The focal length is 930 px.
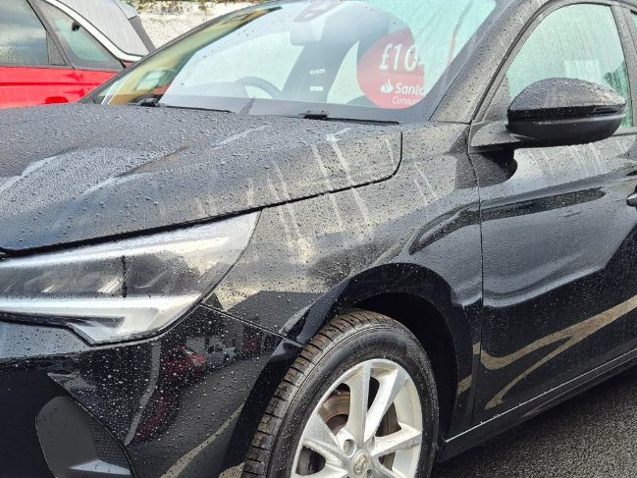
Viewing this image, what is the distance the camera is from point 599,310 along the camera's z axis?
307 centimetres

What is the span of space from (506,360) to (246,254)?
1.05m

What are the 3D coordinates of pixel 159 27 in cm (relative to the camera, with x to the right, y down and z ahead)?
(-137, -180, 811)

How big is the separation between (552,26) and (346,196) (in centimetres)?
121

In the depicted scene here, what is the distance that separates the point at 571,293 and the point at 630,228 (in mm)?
438

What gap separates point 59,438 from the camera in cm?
175

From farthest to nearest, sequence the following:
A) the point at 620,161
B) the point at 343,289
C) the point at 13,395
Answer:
the point at 620,161 → the point at 343,289 → the point at 13,395

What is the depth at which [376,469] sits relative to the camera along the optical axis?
228 centimetres

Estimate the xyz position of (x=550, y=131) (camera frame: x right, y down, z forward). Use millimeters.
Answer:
(611, -281, 2553)

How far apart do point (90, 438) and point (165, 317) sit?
276 millimetres

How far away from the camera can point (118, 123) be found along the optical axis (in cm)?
245

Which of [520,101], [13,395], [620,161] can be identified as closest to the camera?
[13,395]

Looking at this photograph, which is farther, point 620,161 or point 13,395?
point 620,161

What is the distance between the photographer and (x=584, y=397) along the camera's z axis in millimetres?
4084

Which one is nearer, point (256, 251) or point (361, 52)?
point (256, 251)

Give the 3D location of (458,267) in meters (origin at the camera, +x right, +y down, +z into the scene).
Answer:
(0.36, 0.08, 2.41)

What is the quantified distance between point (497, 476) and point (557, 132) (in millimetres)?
1244

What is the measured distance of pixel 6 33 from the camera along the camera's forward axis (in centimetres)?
451

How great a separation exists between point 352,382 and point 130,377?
0.62m

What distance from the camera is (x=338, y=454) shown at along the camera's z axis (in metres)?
2.16

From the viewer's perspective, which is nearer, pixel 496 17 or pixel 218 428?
pixel 218 428

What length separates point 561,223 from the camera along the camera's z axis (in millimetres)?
2800

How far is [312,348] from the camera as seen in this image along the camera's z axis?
6.76ft
